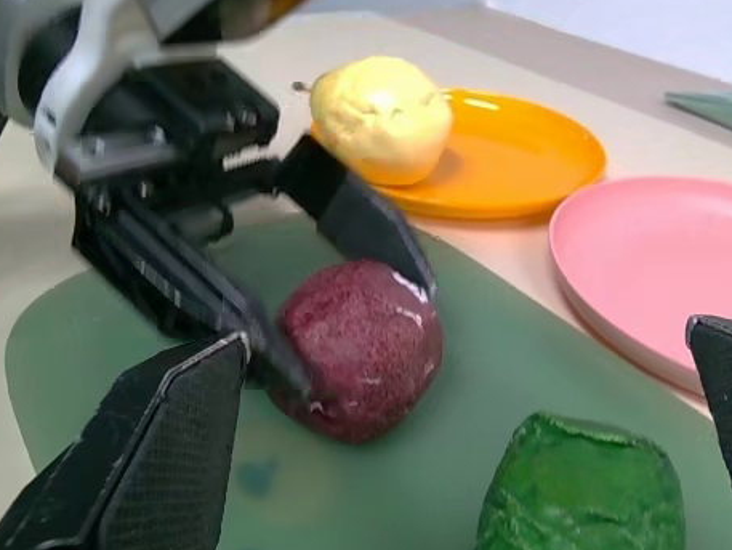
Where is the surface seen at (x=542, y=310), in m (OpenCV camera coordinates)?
(0.083, 0.017, 0.293)

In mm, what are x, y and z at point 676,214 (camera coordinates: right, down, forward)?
(186, -37, 371)

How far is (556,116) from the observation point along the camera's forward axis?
1.525 feet

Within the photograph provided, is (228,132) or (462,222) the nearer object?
(228,132)

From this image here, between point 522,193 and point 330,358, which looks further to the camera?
point 522,193

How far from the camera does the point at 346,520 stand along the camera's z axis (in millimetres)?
196

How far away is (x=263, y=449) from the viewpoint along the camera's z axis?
0.720ft

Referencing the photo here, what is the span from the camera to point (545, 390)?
247 mm

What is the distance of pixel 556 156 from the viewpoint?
44.2 centimetres

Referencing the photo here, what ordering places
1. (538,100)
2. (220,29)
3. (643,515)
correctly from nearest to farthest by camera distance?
(643,515) → (220,29) → (538,100)

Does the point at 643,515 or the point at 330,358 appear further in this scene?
the point at 330,358

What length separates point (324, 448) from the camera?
0.724ft

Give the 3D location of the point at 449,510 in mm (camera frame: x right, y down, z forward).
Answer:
(27, 76, 200)

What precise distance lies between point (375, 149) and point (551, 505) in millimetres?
247

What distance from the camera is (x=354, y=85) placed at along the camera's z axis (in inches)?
14.26

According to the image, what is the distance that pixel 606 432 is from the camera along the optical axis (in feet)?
0.552

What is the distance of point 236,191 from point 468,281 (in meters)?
0.129

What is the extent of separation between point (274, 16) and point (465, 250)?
0.178 m

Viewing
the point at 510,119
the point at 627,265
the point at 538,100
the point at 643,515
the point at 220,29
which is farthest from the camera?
the point at 538,100

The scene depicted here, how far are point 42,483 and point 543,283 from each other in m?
0.282

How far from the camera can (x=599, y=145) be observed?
1.375 feet

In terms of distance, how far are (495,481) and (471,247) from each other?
0.630ft

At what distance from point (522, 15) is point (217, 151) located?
79.0 cm
